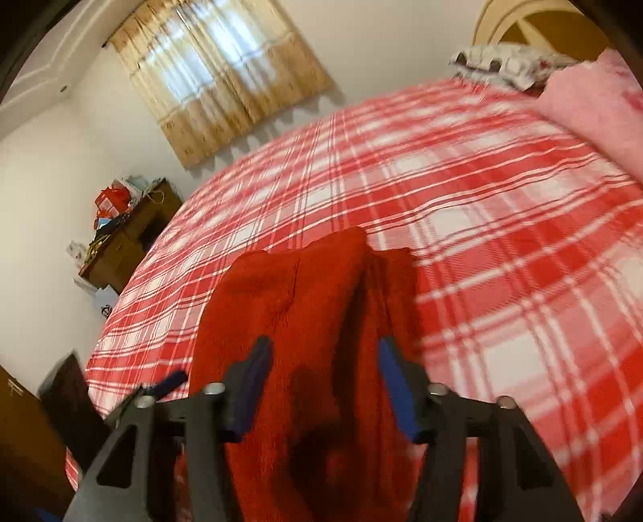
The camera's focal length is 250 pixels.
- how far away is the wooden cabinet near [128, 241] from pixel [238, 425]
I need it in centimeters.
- 213.2 cm
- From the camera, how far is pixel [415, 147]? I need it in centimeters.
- 38.8 cm
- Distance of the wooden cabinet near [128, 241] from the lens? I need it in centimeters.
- 149.8 cm
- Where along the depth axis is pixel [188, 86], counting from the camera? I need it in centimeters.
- 134.9 cm
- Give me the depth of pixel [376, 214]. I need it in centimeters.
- 30.7 cm
